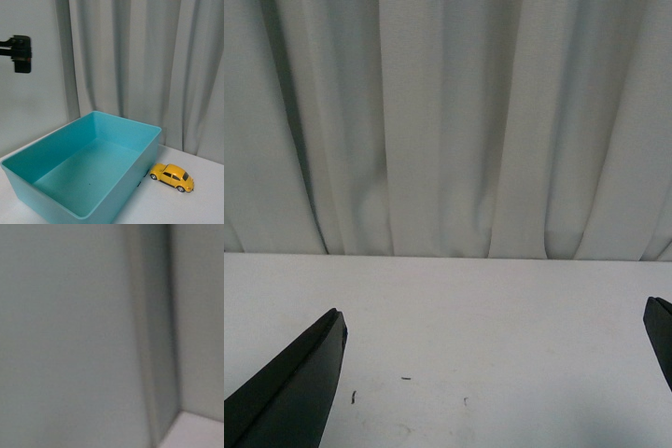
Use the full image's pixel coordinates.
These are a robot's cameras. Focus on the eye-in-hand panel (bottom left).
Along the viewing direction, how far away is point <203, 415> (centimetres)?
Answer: 53.6 cm
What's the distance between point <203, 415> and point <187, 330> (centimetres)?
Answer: 13.0 cm
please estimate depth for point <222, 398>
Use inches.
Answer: 19.5 in
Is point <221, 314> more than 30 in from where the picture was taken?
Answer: no
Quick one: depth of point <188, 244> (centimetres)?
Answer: 39.4 cm
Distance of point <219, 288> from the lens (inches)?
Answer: 15.8 in
